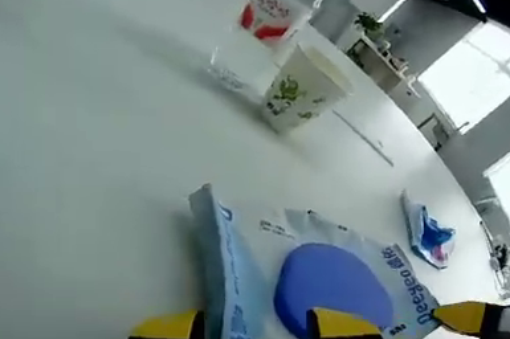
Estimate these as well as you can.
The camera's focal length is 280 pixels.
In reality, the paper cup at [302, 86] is 6 centimetres wide.
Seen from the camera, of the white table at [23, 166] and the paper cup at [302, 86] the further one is the paper cup.
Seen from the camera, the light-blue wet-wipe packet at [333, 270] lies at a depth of 18 centimetres.
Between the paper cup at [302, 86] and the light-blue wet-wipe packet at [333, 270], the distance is 16 centimetres.
